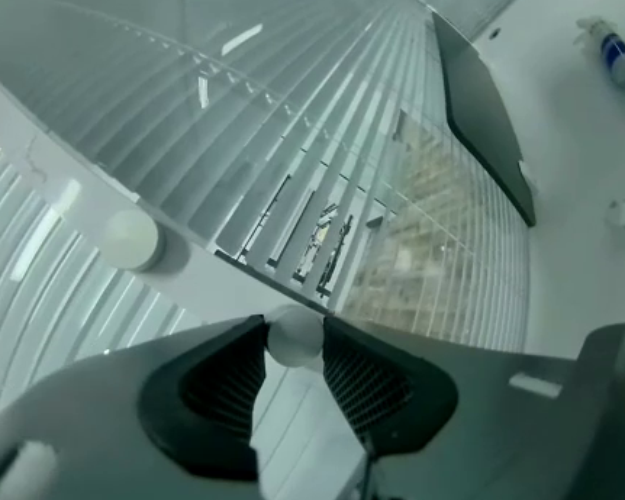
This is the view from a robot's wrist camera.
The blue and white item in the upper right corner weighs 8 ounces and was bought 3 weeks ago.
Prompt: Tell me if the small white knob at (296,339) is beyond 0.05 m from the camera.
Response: yes

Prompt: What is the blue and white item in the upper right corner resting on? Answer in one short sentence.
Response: It is on a pale, plain surface.

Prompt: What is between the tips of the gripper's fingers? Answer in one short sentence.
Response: A round white knob is between the fingertips.

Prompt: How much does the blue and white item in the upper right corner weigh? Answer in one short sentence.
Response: It weighs 8 ounces.

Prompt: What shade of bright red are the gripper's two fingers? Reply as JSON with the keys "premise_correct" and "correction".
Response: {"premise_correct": false, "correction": "The gripper's fingers are dark, nearly black, not bright red."}

